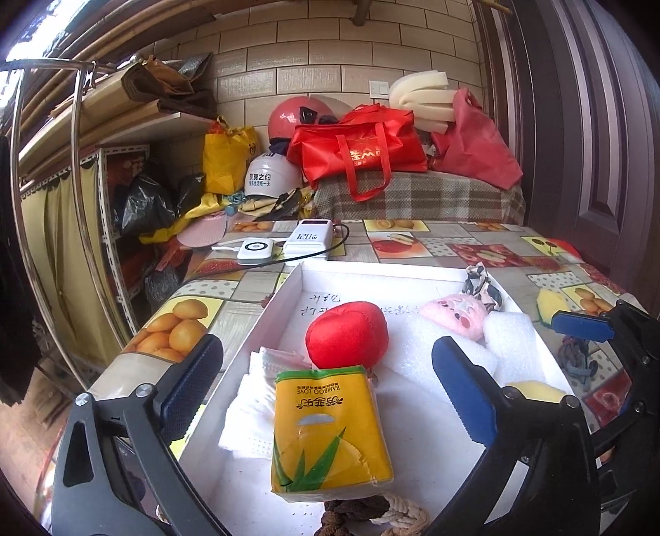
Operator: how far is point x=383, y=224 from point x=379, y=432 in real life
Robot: Approximately 55.8 centimetres.
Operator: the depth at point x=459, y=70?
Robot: Approximately 78.1 centimetres.
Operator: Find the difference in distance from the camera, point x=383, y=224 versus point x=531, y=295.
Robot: Approximately 31.6 centimetres.
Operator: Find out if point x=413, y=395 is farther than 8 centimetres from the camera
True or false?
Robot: True.
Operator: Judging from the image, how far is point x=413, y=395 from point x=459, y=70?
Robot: Approximately 130.9 centimetres.
